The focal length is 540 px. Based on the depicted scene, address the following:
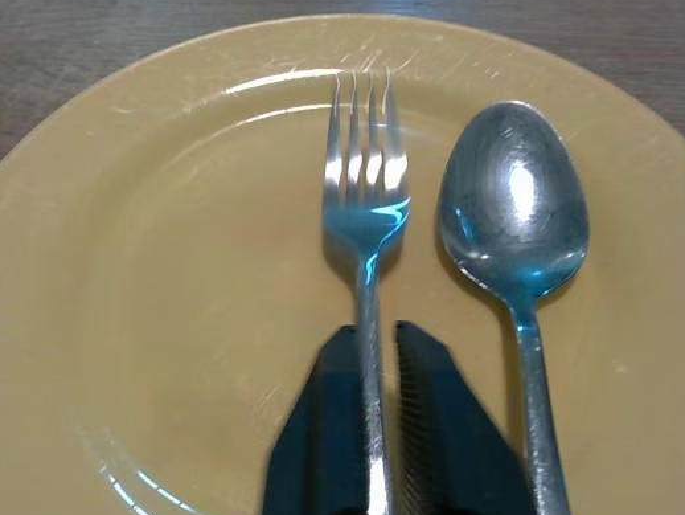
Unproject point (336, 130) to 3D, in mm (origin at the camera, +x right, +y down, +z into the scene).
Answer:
(-2, -36, 154)

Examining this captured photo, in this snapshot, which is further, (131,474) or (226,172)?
(226,172)

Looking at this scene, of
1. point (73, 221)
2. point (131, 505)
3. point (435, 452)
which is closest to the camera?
point (435, 452)

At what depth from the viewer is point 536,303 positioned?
0.413ft

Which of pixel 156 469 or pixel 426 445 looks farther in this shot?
pixel 156 469

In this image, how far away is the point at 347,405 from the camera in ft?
0.259

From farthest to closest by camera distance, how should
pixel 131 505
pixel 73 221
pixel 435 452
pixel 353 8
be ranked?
pixel 353 8 > pixel 73 221 > pixel 131 505 > pixel 435 452

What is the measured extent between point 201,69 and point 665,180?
0.432 ft

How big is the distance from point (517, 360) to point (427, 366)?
0.041m

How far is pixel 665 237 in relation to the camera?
0.431 feet

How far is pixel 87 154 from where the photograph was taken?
149 millimetres

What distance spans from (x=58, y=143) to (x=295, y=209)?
0.226 ft

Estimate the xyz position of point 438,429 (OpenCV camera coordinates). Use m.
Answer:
(0.013, 0.024, 0.075)

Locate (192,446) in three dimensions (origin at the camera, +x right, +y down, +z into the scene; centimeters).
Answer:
(-3.1, 3.9, 10.8)

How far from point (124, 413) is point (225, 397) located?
2.2cm

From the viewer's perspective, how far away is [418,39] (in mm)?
170

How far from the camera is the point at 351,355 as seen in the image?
9.3 centimetres

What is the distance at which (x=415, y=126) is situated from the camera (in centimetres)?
16.0

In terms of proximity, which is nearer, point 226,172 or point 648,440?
point 648,440

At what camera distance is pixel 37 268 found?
0.130 meters

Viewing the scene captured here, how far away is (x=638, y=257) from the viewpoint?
0.131 metres

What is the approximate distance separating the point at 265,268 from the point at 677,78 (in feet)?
0.549

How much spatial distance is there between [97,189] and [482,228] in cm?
10.6
